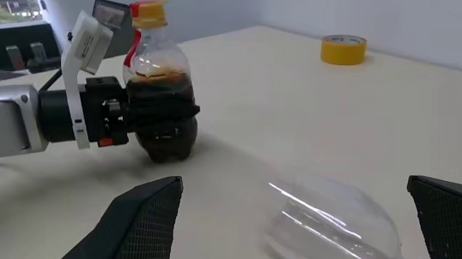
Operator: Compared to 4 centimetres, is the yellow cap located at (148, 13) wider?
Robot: nope
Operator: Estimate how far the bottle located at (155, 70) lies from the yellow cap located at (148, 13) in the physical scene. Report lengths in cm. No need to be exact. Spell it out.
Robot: five centimetres
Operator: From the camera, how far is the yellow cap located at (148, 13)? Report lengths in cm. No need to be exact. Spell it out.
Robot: thirty-one centimetres
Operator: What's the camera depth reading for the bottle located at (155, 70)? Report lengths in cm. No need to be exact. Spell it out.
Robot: thirty-two centimetres
